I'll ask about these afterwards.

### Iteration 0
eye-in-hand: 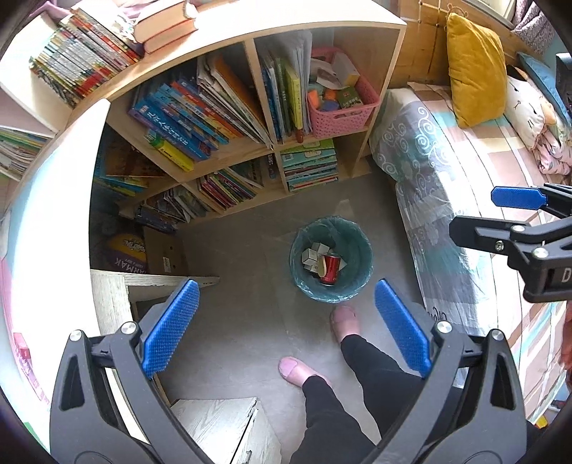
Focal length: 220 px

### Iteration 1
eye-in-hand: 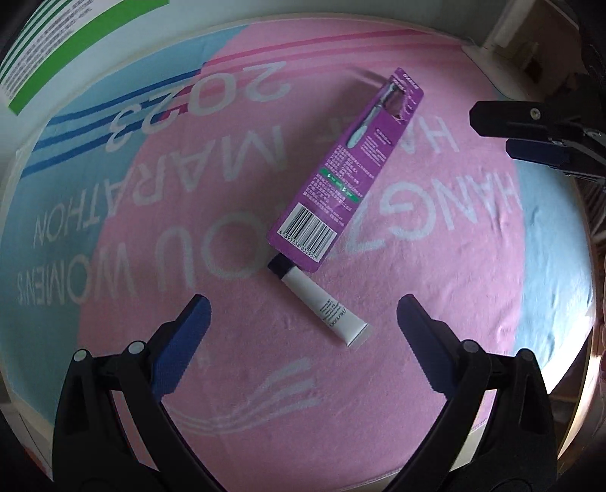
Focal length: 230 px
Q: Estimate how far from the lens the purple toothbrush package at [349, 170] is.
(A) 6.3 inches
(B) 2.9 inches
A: A
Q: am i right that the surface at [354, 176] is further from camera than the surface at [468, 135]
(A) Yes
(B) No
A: B
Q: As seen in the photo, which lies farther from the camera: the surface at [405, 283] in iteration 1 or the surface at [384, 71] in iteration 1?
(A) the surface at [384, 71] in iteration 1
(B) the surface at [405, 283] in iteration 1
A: A
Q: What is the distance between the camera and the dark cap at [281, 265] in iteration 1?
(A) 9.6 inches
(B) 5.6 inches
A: B
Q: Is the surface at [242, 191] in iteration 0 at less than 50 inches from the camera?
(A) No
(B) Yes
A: B
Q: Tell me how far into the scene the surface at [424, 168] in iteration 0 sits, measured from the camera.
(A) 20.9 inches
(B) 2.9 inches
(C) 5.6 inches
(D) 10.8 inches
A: A
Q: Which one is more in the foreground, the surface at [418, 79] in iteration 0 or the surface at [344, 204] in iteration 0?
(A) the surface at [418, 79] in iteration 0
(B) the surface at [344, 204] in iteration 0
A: A
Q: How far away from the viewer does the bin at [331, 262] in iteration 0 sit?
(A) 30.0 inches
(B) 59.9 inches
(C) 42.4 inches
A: A
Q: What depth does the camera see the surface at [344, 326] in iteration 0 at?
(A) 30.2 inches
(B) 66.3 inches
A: A
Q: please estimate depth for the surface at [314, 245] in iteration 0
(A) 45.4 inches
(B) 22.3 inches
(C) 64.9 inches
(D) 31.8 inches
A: D
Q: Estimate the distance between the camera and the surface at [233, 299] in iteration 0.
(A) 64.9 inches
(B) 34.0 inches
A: B
